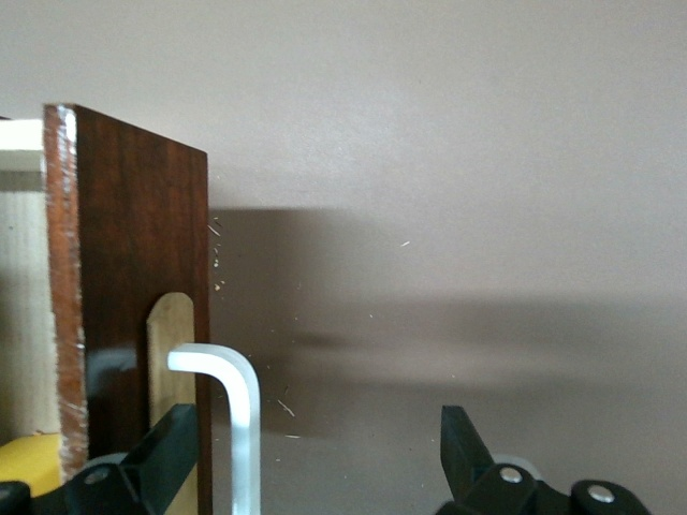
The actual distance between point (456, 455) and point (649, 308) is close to 214 mm.
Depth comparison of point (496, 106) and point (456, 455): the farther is point (496, 106).
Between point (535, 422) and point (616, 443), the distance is 53 mm.
